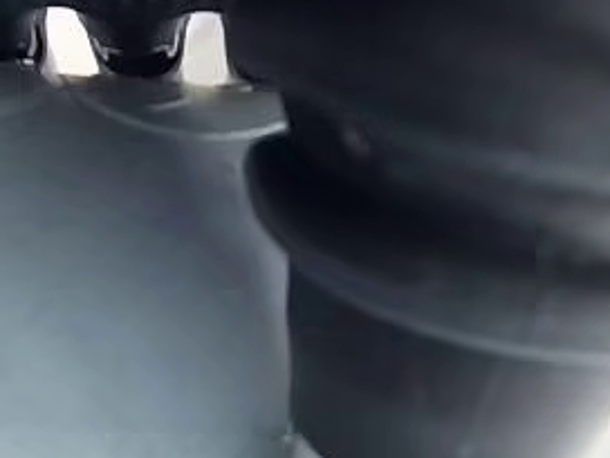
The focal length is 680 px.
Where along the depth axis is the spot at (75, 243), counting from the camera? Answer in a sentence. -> I'd estimate 0.082m.
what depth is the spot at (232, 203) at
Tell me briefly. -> 0.086m.
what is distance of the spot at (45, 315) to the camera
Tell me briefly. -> 0.079m from the camera.
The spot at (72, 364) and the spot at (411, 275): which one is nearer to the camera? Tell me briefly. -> Should be the spot at (411, 275).
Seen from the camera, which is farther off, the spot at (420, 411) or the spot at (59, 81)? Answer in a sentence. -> I think the spot at (59, 81).
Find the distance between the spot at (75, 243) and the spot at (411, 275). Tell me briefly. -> 0.046m
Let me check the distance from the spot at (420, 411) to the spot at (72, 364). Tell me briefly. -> Roughly 0.042m in a straight line.
